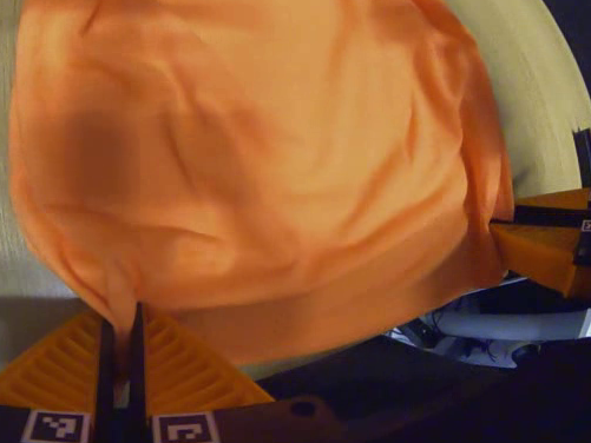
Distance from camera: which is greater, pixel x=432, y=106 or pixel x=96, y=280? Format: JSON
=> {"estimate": "pixel x=432, y=106"}
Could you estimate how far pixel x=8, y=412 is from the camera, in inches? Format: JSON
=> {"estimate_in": 2.3}
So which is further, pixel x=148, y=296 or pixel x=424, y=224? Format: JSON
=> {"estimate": "pixel x=424, y=224"}
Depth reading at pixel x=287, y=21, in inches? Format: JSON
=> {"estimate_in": 6.8}
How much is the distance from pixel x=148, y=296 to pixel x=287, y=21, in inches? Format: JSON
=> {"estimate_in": 6.4}
